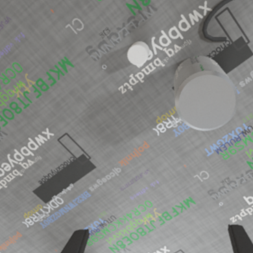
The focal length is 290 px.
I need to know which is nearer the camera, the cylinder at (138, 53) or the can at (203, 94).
The can is closest.
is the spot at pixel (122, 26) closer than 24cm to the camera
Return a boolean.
false
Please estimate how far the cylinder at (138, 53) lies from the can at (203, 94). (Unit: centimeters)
That's roughly 11.5cm.
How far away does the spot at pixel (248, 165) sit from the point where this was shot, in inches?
Somewhere near 18.4in.
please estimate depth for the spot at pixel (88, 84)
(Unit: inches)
I'd say 17.8in.
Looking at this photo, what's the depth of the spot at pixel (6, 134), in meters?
0.505m, roughly.
